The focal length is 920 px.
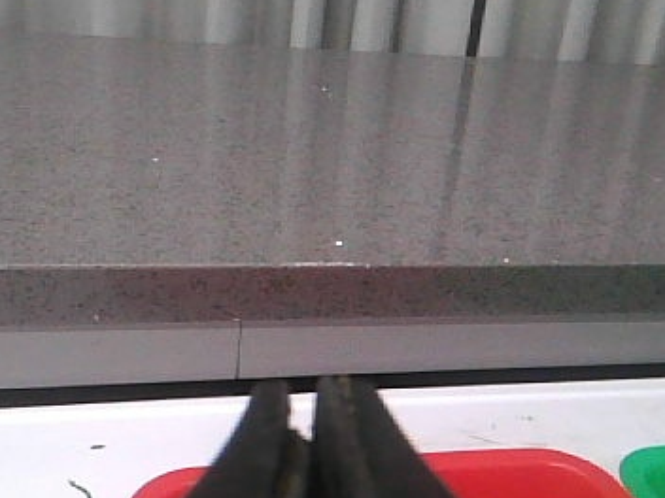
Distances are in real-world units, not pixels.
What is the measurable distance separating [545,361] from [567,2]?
736 mm

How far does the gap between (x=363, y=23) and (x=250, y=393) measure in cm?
71.2

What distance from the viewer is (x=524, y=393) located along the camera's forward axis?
641 mm

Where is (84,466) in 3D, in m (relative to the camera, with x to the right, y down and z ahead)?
(-0.140, 0.123, 0.522)

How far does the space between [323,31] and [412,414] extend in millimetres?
726

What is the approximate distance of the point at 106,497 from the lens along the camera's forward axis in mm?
501

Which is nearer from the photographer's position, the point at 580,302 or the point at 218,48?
the point at 580,302

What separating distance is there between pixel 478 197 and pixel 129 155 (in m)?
0.276

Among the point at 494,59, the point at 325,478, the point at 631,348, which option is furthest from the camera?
the point at 494,59

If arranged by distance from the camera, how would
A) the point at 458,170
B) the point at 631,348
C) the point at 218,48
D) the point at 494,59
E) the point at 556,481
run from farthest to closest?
the point at 494,59, the point at 218,48, the point at 458,170, the point at 631,348, the point at 556,481

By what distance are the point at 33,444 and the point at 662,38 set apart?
1.072m

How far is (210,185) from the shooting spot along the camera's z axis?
68.5cm

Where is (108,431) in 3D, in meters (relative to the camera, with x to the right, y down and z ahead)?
(-0.134, 0.109, 0.554)

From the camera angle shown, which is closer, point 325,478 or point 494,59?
point 325,478

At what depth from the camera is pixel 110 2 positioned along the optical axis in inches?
43.42

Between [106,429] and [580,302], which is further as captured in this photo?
[580,302]

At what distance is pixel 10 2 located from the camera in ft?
3.634

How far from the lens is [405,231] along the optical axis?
63.6 centimetres

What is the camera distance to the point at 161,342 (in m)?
0.579

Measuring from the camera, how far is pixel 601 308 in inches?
25.03

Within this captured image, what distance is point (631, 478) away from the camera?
511mm

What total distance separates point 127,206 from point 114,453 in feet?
0.576

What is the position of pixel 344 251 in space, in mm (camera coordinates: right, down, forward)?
(8, 2, 596)
